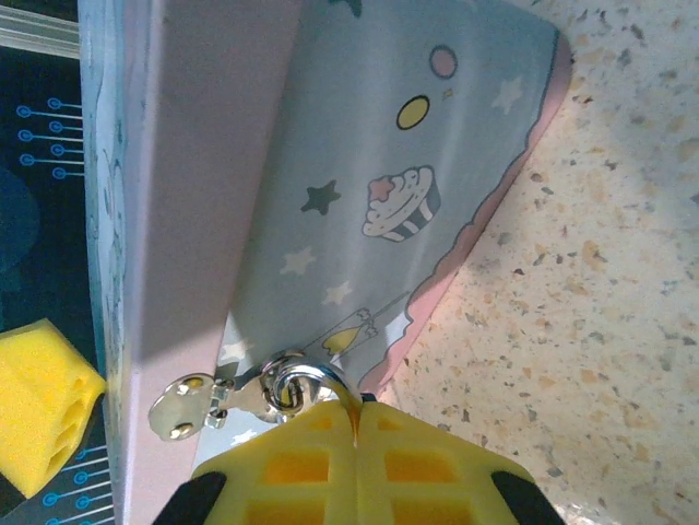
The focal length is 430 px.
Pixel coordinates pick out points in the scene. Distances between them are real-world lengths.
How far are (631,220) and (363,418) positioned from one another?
0.198 feet

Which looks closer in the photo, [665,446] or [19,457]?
[665,446]

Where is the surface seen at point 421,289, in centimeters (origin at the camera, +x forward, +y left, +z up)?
(10.3, -1.7, -0.5)

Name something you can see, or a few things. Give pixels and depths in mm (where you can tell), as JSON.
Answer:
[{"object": "padlock", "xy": [303, 385], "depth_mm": 95}, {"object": "tin", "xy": [362, 164]}, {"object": "clasp", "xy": [186, 407], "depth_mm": 87}]

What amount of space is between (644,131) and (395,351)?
7.7 cm

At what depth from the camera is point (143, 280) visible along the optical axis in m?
0.061

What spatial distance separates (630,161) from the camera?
0.242ft

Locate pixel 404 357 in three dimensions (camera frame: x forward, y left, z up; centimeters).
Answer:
(12.7, -1.6, -2.7)

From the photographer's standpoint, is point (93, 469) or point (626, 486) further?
point (93, 469)

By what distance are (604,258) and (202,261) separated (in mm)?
71

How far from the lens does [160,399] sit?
0.082 metres

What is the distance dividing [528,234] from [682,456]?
0.154ft

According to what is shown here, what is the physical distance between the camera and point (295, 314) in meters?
0.086

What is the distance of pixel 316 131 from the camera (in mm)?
60

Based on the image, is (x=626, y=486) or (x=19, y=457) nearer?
(x=626, y=486)

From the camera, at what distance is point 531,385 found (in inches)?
3.65

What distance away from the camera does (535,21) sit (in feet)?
0.251

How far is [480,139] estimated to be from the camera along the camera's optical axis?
0.254 feet
